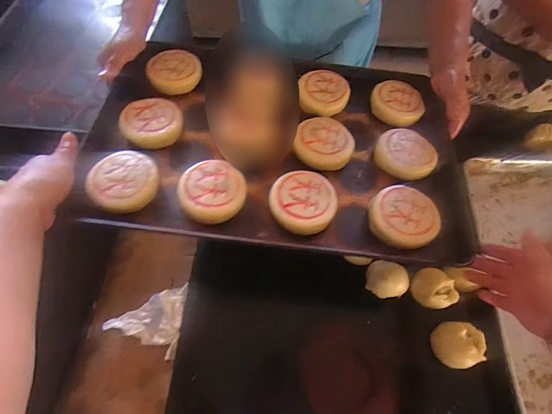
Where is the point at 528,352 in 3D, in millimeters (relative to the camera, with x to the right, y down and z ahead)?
(455, 263, 564)

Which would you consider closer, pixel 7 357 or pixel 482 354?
pixel 7 357

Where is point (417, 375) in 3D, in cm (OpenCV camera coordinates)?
(30.9, 36.7, 68.1)

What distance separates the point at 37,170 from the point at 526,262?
1.995ft

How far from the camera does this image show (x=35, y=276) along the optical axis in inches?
12.35

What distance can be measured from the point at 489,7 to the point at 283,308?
0.871m

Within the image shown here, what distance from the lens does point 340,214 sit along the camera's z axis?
48.5 cm

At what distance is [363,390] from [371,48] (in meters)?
0.783

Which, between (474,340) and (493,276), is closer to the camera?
(493,276)

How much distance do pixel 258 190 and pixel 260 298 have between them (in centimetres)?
51.3

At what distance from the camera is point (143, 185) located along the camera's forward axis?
463 millimetres

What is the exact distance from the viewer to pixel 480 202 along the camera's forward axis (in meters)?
0.691

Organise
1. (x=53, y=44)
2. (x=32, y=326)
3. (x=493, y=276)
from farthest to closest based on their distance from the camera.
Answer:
1. (x=53, y=44)
2. (x=493, y=276)
3. (x=32, y=326)

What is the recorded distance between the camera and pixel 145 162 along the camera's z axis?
48.4 cm

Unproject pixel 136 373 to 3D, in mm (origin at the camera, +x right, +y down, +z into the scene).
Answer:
(-252, 301, 567)

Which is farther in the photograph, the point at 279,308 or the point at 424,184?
the point at 279,308

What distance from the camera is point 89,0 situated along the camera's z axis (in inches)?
33.31

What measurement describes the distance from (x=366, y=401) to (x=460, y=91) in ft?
1.780

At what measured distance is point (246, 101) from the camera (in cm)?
61.5

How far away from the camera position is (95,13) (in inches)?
32.36

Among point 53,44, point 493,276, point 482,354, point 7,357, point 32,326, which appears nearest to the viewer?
point 7,357

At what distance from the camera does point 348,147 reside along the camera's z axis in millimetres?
522

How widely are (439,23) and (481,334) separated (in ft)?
1.838
